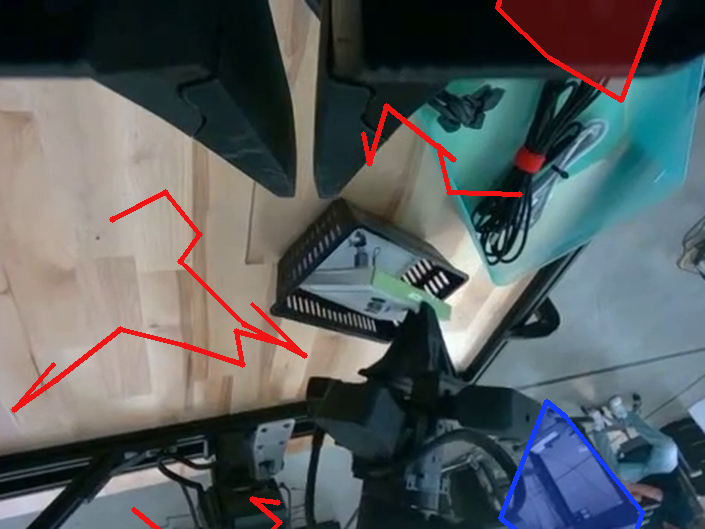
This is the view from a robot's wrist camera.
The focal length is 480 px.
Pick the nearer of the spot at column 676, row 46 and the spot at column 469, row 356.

the spot at column 676, row 46

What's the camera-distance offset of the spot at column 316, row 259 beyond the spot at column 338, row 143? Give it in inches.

14.6 in

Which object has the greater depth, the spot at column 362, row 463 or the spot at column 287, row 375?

the spot at column 287, row 375

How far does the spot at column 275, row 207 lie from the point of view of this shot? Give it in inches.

18.2 in

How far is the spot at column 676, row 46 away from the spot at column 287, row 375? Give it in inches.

28.4 in

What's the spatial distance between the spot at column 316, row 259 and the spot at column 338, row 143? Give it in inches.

14.6 in

